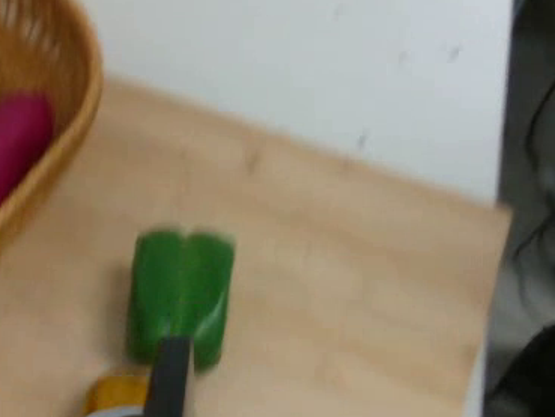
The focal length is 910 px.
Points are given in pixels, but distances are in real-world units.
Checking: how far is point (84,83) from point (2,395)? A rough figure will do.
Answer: 0.22 metres
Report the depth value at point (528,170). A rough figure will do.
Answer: 1.62 metres
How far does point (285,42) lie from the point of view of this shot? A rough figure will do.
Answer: 0.76 metres
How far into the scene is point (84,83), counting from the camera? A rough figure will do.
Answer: 0.62 metres
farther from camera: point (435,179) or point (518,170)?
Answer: Point (518,170)
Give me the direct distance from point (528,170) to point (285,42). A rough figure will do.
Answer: 0.97 metres
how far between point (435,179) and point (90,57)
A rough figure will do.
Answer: 0.27 metres
